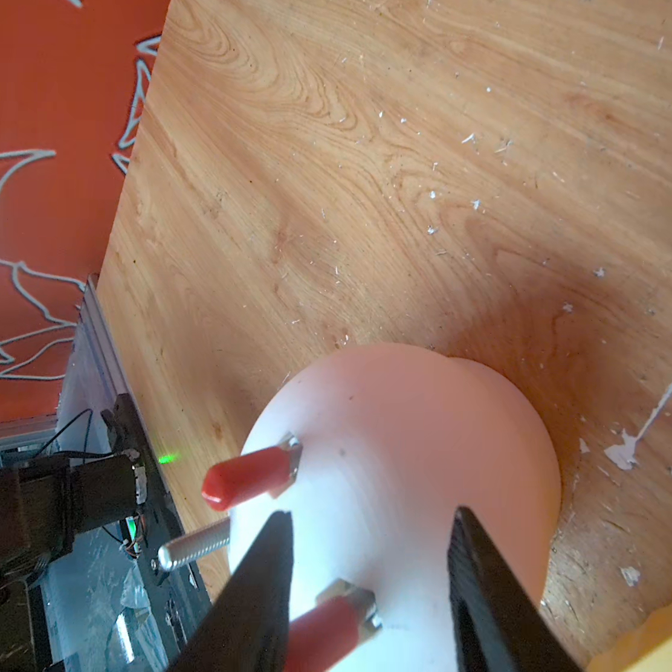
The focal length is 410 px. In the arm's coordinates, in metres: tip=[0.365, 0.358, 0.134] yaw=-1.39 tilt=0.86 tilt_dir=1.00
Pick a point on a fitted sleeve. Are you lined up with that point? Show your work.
Fitted sleeve: at (326, 631)
Going straight down, the gripper lands at: (426, 503)
Offset right in the picture ≈ -0.008 m
Offset up in the picture ≈ -0.021 m
Picture right, in the arm's axes = (cos(yaw), sin(yaw)) = (cos(-1.39), sin(-1.39)) = (0.180, -0.984)
Picture up, in the arm's axes = (-sin(yaw), cos(yaw)) = (0.984, 0.180)
Move = offset right · picture right + offset up · picture up = -0.008 · (0.180, -0.984) + (-0.021) · (0.984, 0.180) = (-0.022, 0.004) m
New position = tip + move = (0.365, 0.358) + (-0.022, 0.004) = (0.343, 0.362) m
Distance to move = √((-0.022)² + 0.004²) = 0.022 m
Lined up (within 0.02 m)? 0.022 ≥ 0.02, so no
